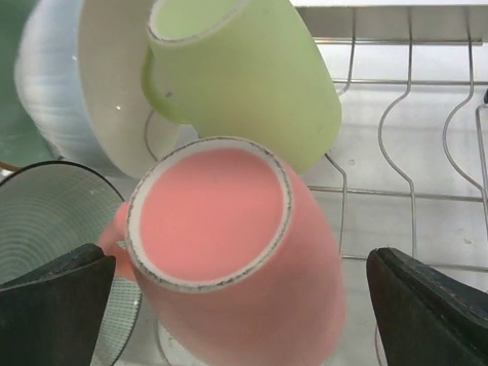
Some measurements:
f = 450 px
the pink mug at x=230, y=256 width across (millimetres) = 67
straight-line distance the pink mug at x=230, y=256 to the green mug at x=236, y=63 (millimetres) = 103
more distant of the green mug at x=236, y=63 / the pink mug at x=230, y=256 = green mug
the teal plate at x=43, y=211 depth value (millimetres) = 222
